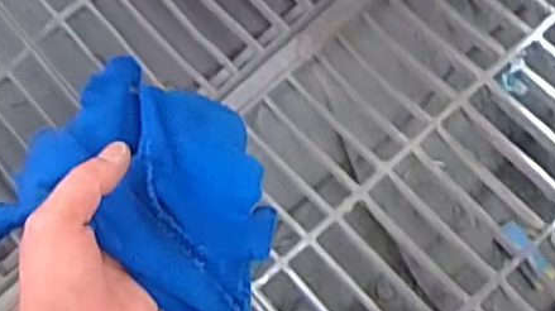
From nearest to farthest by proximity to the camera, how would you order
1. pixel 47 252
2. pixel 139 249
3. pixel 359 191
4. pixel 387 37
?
pixel 47 252 → pixel 139 249 → pixel 359 191 → pixel 387 37

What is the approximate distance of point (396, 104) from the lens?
92.0cm

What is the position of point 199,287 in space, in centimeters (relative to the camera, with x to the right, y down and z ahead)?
(-4.4, 7.4, 40.0)

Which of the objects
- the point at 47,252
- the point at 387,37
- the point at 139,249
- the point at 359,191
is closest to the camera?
the point at 47,252

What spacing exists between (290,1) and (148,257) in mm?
659

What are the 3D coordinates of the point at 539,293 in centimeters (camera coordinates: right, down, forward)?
(34.6, 18.3, 95.0)

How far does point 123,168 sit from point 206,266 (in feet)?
0.236

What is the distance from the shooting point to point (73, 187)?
1.175 ft

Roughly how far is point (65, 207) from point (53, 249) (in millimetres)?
21

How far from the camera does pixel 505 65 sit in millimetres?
879

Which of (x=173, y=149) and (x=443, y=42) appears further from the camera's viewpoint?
(x=443, y=42)

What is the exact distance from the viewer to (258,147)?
0.896 metres

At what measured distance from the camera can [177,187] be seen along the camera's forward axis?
394mm

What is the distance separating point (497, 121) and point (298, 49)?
0.261 metres

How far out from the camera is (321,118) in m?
0.911

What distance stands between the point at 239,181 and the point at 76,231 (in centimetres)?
9.8

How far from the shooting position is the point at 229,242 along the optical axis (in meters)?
0.407

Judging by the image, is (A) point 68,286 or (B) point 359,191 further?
(B) point 359,191

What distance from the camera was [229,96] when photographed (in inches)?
35.81

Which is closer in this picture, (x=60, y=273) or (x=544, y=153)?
(x=60, y=273)

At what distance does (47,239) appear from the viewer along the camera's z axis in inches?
13.51

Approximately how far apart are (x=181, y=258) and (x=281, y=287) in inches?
24.52

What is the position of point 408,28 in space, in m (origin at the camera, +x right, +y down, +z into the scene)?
(0.170, -0.164, 0.933)
